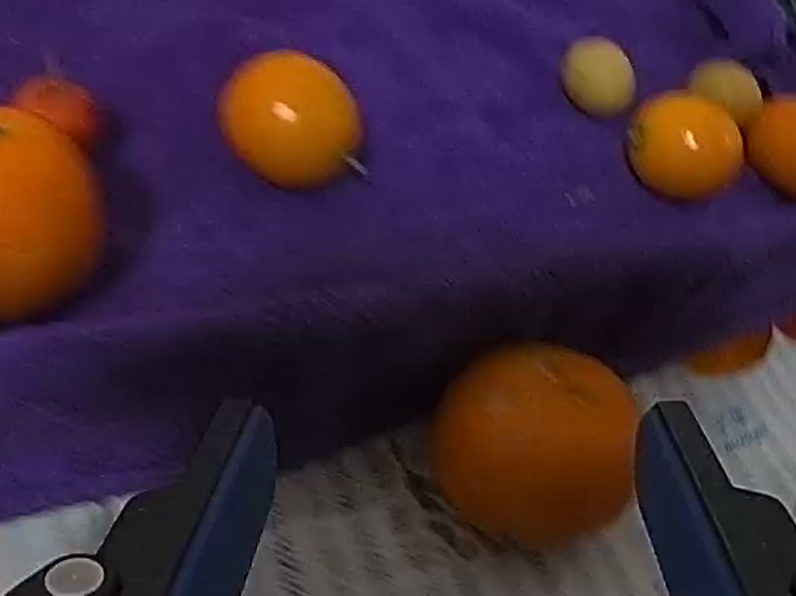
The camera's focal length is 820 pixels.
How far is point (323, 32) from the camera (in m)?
0.25
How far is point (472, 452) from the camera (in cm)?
14.0
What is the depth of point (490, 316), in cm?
15.3
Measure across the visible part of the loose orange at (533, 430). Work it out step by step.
Actual size ≈ 3.9 cm
Edge pixels: (524, 551), (540, 345)
Size in the image = √((540 − 524)² + (551 − 345)²) = 207 px
